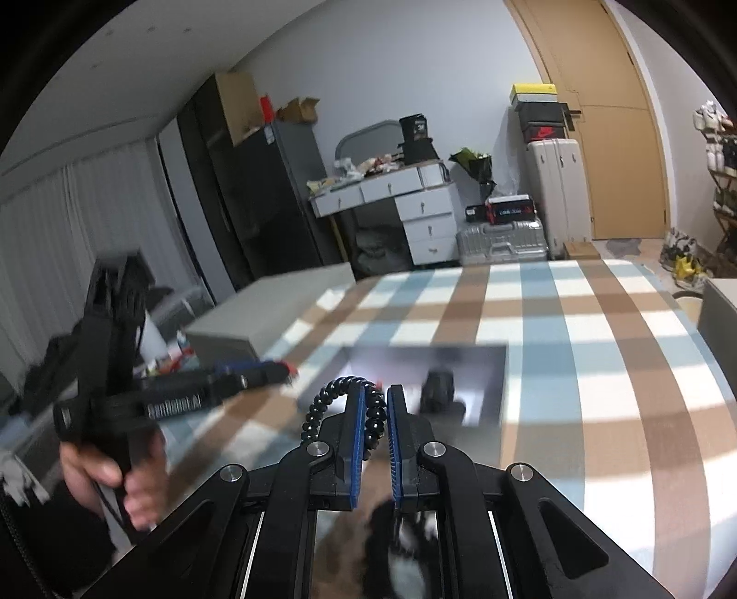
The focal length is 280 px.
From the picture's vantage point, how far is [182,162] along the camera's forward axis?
2.168 meters

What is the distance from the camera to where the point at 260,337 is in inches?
19.80

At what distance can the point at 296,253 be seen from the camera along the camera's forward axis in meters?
2.128

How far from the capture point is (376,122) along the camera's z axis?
70.90 inches

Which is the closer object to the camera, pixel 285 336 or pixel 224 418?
pixel 224 418

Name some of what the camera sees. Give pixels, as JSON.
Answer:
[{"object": "black beaded bracelet", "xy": [323, 406]}]

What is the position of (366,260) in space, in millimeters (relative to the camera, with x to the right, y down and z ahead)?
(-77, -430, 2040)

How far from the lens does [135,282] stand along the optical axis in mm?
145

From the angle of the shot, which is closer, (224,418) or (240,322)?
(224,418)

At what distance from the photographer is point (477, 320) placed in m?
0.403

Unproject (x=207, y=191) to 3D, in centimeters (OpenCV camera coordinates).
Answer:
(-167.9, -127.5, 225.1)

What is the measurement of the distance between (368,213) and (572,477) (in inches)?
89.42

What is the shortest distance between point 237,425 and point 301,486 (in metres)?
0.339

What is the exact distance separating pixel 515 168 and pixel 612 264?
1.615m

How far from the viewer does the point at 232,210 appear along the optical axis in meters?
2.250

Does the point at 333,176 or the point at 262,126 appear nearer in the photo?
the point at 262,126

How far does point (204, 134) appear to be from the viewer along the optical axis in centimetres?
191.0

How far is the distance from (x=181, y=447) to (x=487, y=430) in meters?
0.405
